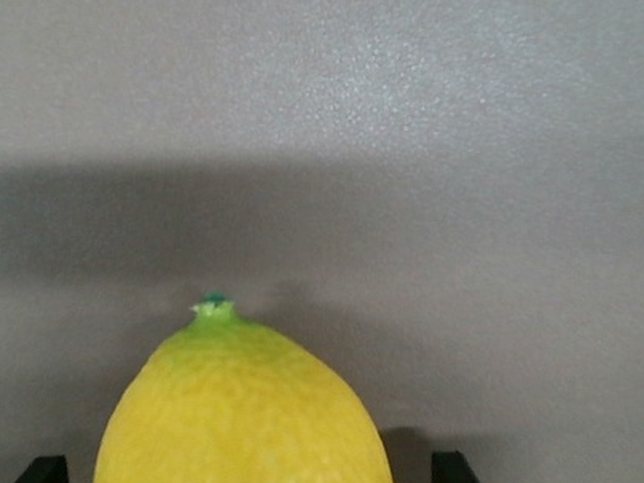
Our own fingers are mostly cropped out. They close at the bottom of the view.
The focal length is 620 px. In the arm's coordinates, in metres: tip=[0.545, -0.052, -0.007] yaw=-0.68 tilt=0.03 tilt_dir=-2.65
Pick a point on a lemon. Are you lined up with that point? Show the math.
Lemon: at (246, 475)
Going straight down, the gripper lands at: (251, 462)
Offset right in the image ~ 0.003 m
Offset up in the image ~ 0.027 m (as if seen from straight overhead; perspective puts the point's pixel below the landing spot)
Image right, in the arm's axes = (cos(yaw), sin(yaw)) = (cos(-0.68), sin(-0.68)) = (0.778, -0.629)
Image up, in the arm's axes = (-sin(yaw), cos(yaw)) = (0.629, 0.778)
Move = offset right * image right + offset up * image up = 0.003 * (0.778, -0.629) + 0.027 * (0.629, 0.778) = (0.019, 0.019) m
Goal = tip + move = (0.545, -0.052) + (0.019, 0.019) = (0.564, -0.033) m
Length of the move = sqrt(0.019**2 + 0.019**2) = 0.027 m
Lined up (within 0.02 m)? 0.027 >= 0.02, so no
